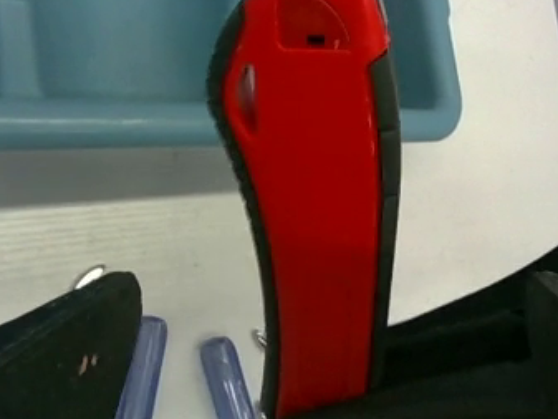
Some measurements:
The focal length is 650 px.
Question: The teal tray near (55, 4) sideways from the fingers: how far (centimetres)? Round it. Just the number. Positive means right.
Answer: -15

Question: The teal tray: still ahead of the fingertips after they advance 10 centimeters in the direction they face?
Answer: yes

